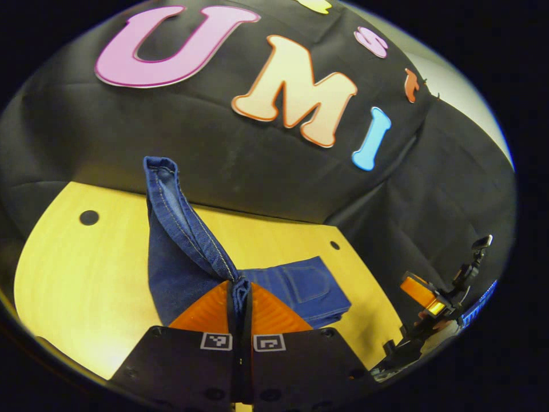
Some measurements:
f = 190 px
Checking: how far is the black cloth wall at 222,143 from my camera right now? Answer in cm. ~39 cm
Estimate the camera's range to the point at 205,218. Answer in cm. ~50 cm
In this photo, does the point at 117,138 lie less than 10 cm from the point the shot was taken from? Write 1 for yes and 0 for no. 0
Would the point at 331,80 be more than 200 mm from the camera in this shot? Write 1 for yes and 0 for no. 1
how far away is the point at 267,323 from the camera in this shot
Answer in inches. ~3 in
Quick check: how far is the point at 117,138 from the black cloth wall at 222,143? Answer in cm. ~25 cm
